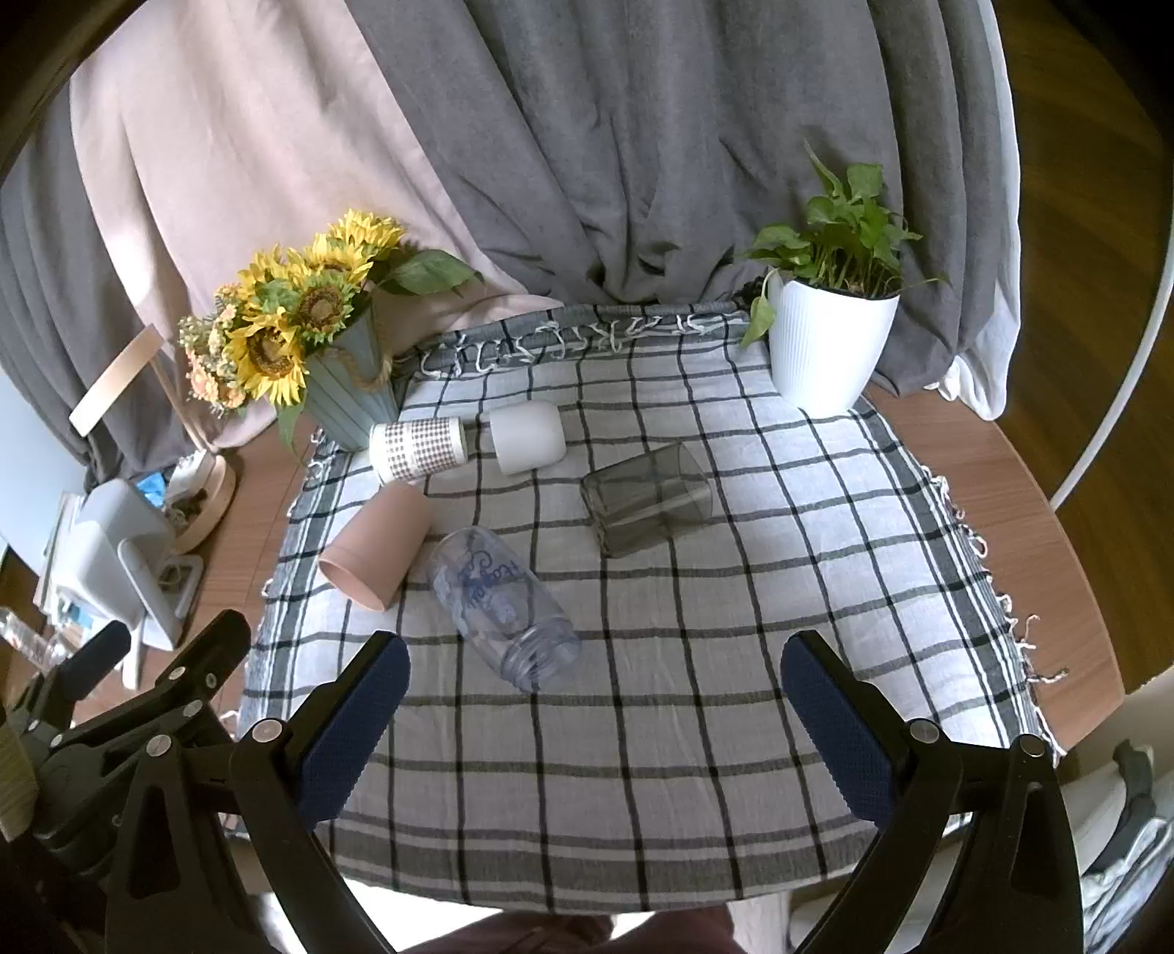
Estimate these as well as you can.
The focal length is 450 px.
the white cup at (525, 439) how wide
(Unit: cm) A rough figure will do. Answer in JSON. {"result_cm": 7}
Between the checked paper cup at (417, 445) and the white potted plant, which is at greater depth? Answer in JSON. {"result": "checked paper cup"}
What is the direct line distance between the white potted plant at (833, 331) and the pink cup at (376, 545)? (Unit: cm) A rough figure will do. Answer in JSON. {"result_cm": 45}
